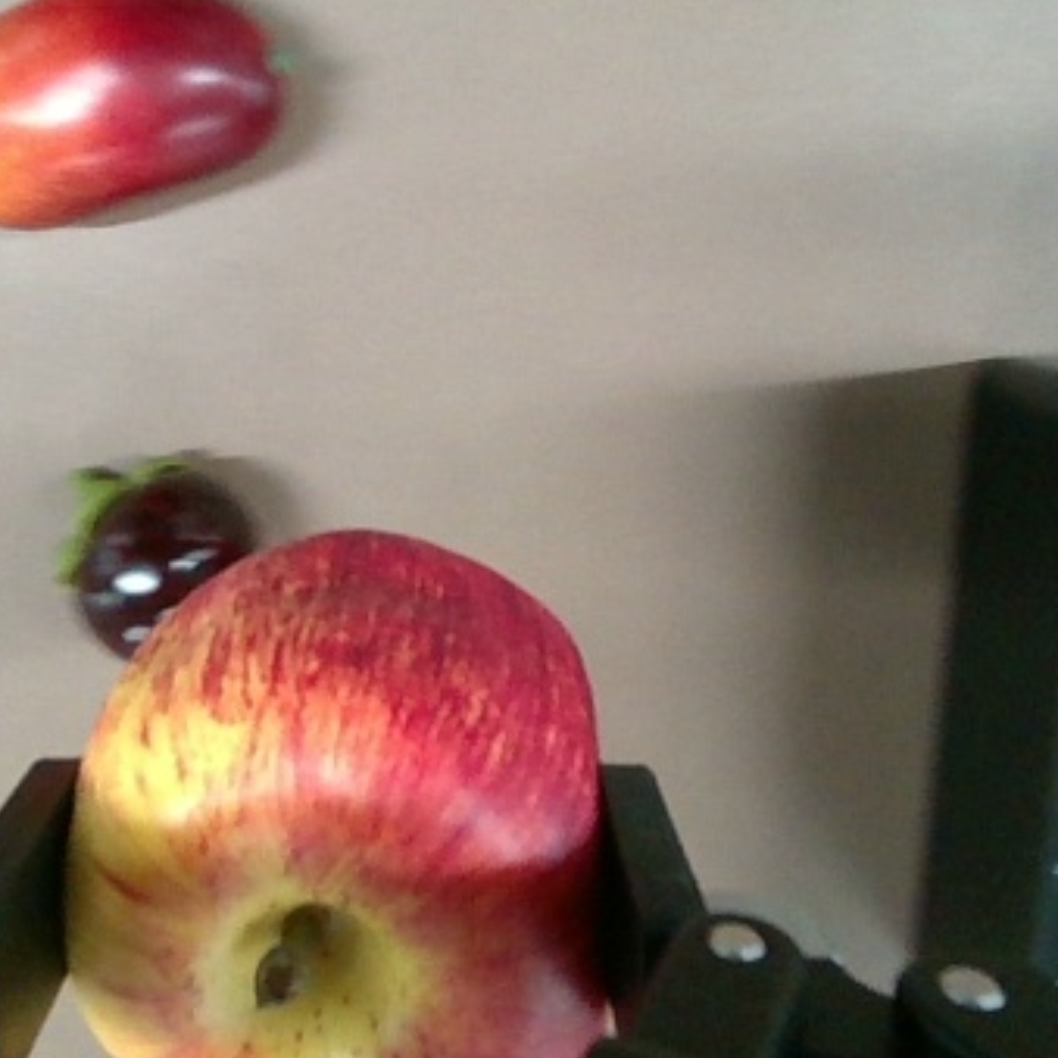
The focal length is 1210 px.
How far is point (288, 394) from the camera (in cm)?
39.7
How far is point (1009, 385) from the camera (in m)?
0.358
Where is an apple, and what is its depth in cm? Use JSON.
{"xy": [332, 850], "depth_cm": 13.0}
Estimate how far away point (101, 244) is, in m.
0.391
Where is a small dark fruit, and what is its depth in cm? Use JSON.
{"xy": [160, 525], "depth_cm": 36.1}
